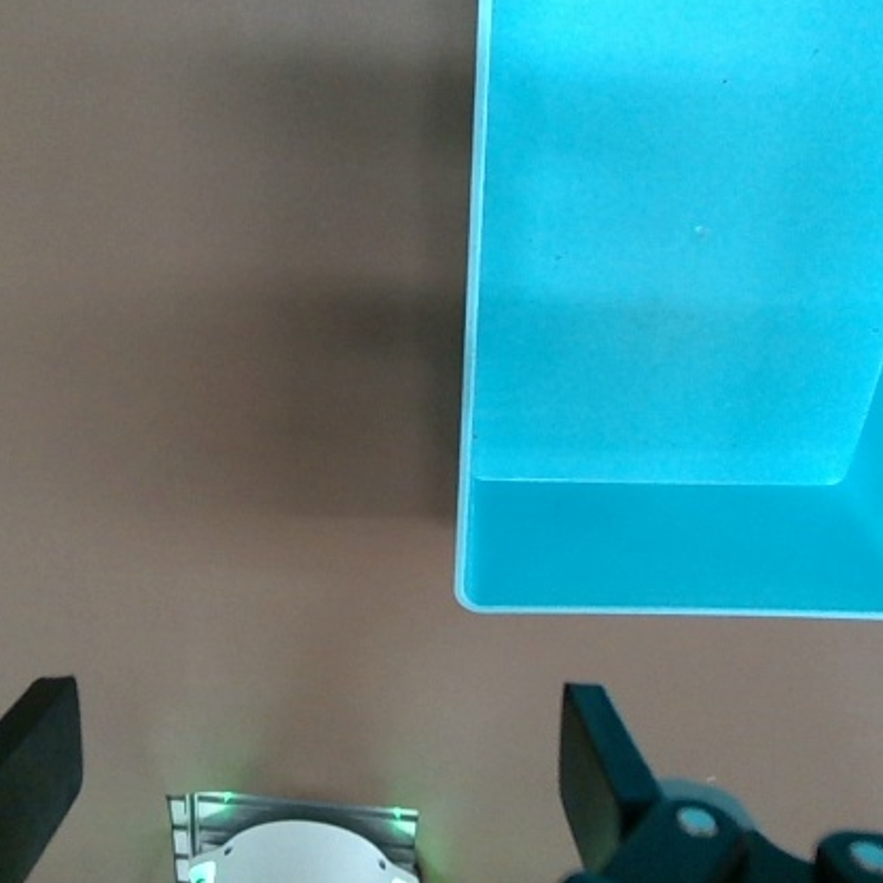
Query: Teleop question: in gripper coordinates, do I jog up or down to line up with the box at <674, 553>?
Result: down
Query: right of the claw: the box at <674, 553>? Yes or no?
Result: yes
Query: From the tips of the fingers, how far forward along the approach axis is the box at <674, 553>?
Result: 255 mm
